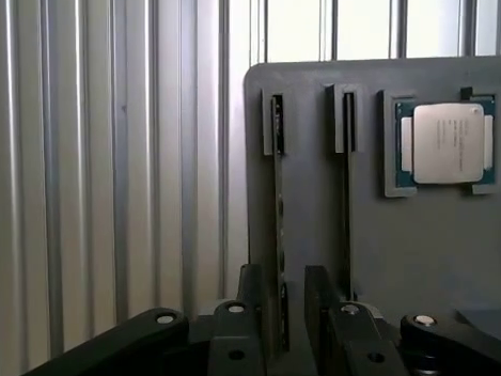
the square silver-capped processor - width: 3.8 centimeters
